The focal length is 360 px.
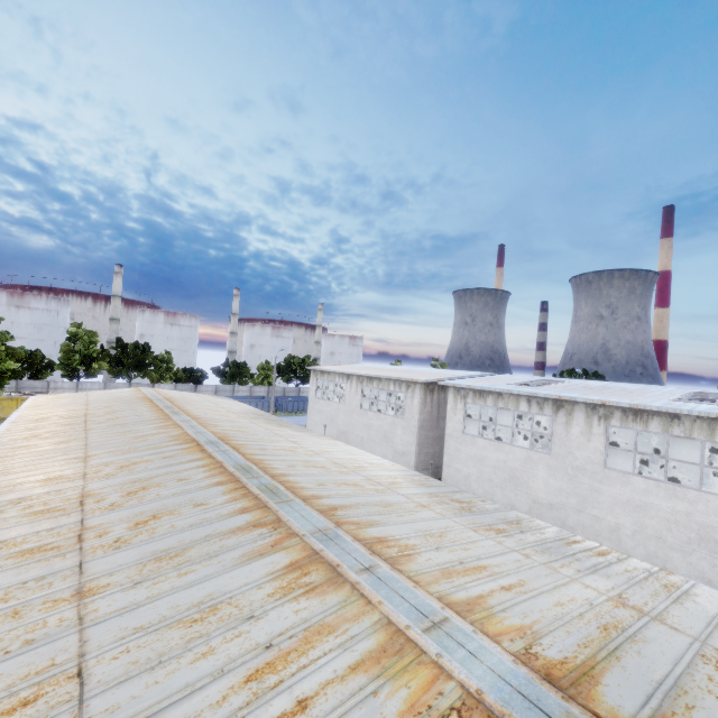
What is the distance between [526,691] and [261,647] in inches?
113

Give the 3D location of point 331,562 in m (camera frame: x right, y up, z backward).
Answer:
(-0.44, -3.25, -5.73)

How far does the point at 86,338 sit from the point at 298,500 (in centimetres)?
5534

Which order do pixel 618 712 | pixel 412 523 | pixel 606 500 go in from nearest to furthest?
pixel 618 712 < pixel 412 523 < pixel 606 500

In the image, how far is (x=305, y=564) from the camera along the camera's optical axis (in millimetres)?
5691

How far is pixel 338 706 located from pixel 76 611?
3784 millimetres

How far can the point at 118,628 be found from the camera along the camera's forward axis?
449 centimetres

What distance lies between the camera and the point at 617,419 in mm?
16625

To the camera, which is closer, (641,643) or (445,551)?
(641,643)

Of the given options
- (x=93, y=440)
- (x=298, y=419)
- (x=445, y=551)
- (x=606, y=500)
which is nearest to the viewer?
(x=445, y=551)

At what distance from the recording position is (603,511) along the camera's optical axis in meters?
16.8

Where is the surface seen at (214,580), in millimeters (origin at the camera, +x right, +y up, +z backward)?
(-2152, -3308, -5359)

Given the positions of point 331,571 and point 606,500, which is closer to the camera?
point 331,571

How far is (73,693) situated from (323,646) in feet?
8.40

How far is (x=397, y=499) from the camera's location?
9523mm

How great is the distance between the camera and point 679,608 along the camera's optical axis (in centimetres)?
604

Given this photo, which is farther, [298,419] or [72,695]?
[298,419]

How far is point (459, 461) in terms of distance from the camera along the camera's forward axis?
23359 millimetres

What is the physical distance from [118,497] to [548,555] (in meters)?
9.52

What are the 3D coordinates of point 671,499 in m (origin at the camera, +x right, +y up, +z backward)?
(12.99, -5.86, -14.93)

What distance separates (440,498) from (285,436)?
27.1ft

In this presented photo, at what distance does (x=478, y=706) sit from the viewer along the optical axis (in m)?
3.47

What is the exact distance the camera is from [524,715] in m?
3.39
